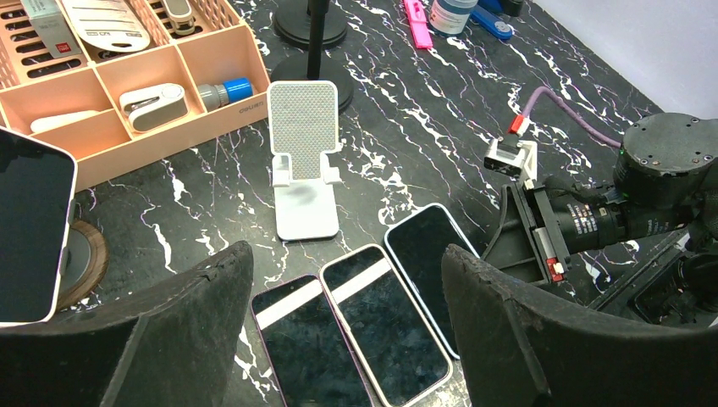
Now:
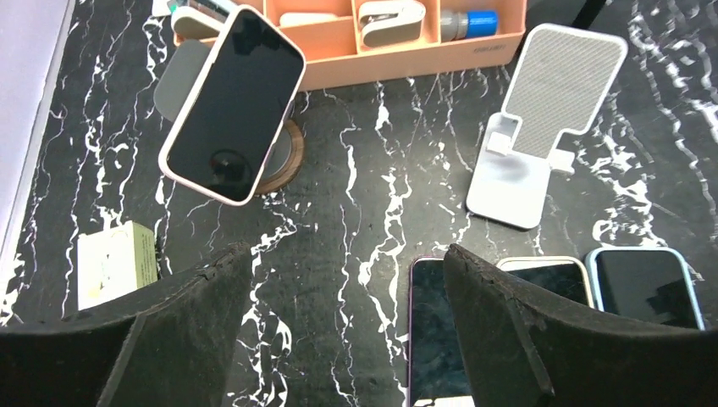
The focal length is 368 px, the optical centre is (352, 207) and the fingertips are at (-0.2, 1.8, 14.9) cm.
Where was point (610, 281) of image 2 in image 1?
[402, 249]
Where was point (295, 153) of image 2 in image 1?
[96, 251]
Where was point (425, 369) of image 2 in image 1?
[295, 388]
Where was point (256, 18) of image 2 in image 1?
[2, 132]
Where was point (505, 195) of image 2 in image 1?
[307, 216]
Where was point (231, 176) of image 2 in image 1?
[21, 300]
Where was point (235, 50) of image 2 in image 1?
out of view
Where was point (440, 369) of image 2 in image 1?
[308, 380]
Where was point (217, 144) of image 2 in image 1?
out of view
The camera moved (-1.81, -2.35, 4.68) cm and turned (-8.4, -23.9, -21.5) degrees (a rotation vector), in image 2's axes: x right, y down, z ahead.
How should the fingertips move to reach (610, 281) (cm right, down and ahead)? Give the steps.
Match in image 1: (402, 249)
Lens distortion: too large to triangulate
Depth ≈ 30.1 cm
Right of the camera ≈ 21.4 cm
Down from the camera ≈ 6.1 cm
Offset = (right, down, depth) − fingertips = (21.4, 6.1, 30.1) − (-0.2, 1.8, 14.9) = (21.6, 4.3, 15.2) cm
Between the fingers? no
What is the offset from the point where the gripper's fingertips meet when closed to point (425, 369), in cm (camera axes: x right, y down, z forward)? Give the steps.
Match in image 1: (295, 388)
Lens distortion: small
Corrected for the turn = (295, 388) rotated by (8.4, 23.9, 21.5) degrees = (397, 321)
Disparity in y = 321 − 369 = -48 px
Pixels from centre = 321 − 207 = 114 px
Depth = (focal length × move down − pixels from centre × move ahead) / disparity = (368 × (-2.35) − 114 × 4.68) / (-48) = (-864.8 − 533.52) / (-48) = -1398.32 / (-48) = 29.1 cm
Right of the camera ≈ 5.9 cm
Down from the camera ≈ 13.0 cm
Offset = (right, down, depth) − fingertips = (5.9, 13.0, 29.1) − (-0.2, 1.8, 14.9) = (6.1, 11.2, 14.2) cm
Between the fingers? no
